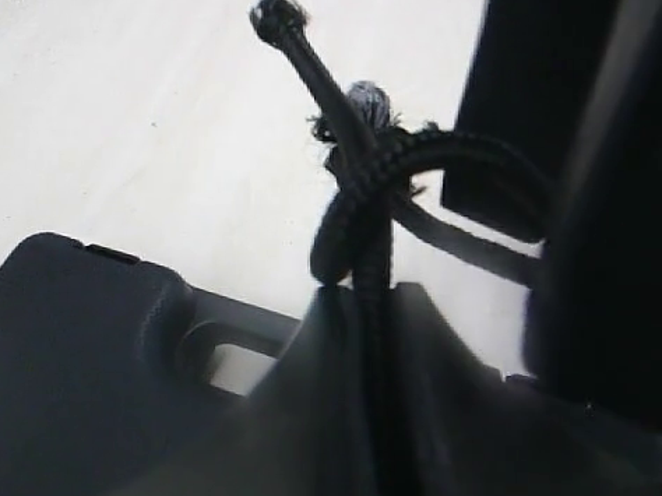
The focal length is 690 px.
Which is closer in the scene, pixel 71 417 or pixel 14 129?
pixel 71 417

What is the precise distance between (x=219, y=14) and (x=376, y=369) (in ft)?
1.355

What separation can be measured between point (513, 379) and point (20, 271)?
199mm

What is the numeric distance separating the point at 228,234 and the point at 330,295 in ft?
0.830

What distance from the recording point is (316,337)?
0.097m

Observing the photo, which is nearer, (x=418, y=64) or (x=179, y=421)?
(x=179, y=421)

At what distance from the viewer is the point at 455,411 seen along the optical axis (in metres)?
0.076

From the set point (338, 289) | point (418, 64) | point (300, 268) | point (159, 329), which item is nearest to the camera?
point (338, 289)

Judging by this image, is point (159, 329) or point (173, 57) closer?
point (159, 329)

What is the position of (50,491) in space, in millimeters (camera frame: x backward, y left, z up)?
(-239, 90, -78)

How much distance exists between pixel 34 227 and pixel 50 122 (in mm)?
79

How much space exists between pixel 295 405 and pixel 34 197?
0.353 m

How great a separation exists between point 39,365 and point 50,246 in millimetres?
55

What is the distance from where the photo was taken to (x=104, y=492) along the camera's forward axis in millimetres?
236

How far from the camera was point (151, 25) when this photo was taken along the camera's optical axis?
1.528 ft

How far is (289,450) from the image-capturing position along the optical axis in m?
0.070

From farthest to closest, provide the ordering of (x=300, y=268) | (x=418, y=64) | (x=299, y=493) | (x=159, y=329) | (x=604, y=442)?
(x=418, y=64), (x=300, y=268), (x=159, y=329), (x=604, y=442), (x=299, y=493)

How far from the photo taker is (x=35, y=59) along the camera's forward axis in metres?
0.458

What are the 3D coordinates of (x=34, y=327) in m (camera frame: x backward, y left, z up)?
(-0.275, 0.113, -0.030)

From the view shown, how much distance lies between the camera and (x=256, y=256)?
1.156ft

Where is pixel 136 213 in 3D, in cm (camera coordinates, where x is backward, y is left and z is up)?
(-37.7, 10.4, 1.9)

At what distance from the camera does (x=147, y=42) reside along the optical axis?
0.456 metres

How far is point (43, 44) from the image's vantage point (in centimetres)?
46.7
